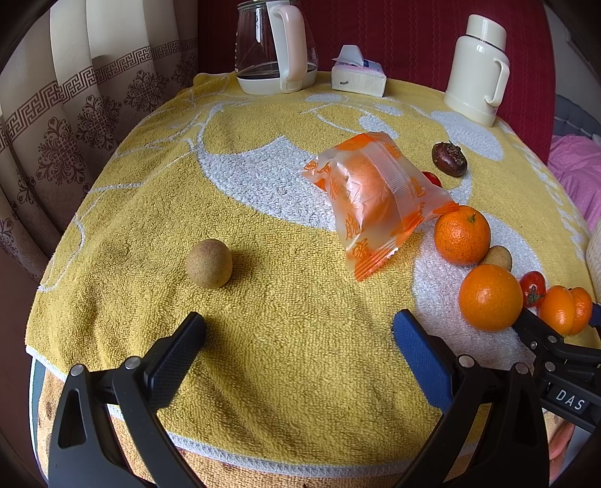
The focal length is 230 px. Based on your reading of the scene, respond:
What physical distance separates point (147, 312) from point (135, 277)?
30 mm

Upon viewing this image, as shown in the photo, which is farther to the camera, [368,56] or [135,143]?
[368,56]

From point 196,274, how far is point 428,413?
0.137 metres

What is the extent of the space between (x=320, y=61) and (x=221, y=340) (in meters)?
0.950

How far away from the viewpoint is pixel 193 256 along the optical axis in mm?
113

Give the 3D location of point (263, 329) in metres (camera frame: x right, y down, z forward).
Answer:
(-0.017, 0.040, 0.109)

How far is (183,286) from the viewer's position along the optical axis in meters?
0.123

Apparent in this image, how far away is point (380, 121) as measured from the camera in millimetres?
245

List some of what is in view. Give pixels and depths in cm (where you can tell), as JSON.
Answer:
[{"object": "glass kettle", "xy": [276, 48]}, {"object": "tissue pack", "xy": [359, 77], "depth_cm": 30.3}, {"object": "lone brown fruit", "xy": [209, 263], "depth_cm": 11.2}, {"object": "curtain", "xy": [75, 112]}, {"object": "cream thermos", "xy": [478, 71]}]

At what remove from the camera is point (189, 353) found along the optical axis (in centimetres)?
8.7

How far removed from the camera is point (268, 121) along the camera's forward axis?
0.805 ft

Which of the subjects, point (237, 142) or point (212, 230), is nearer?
point (212, 230)

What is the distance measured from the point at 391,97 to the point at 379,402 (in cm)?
43.3

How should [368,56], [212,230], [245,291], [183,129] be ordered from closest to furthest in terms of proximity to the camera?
[245,291] → [212,230] → [183,129] → [368,56]

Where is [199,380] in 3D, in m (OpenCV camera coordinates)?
(-0.048, 0.064, 0.092)

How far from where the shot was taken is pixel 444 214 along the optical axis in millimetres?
122

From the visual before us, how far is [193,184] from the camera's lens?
7.25 inches

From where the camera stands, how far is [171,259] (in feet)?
0.450
